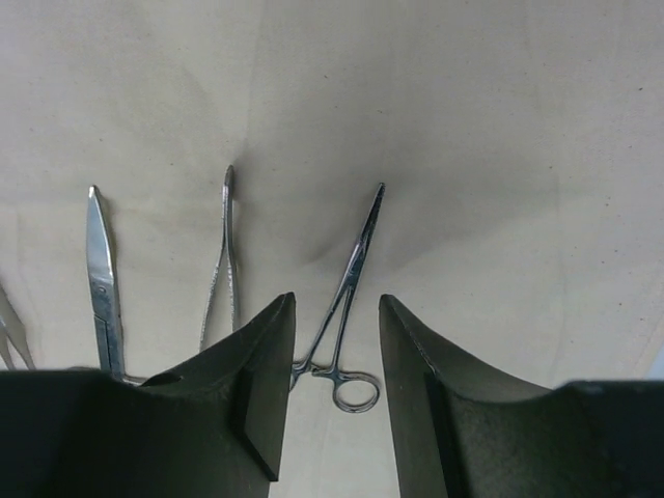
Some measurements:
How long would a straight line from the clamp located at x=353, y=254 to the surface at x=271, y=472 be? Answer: 8.2 cm
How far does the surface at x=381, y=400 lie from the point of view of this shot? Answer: 20.9 cm
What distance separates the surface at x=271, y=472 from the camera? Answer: 10.0 cm
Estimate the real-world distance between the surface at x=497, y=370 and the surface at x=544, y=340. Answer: 12.0 cm
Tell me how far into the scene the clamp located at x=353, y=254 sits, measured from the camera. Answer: 15.8 cm
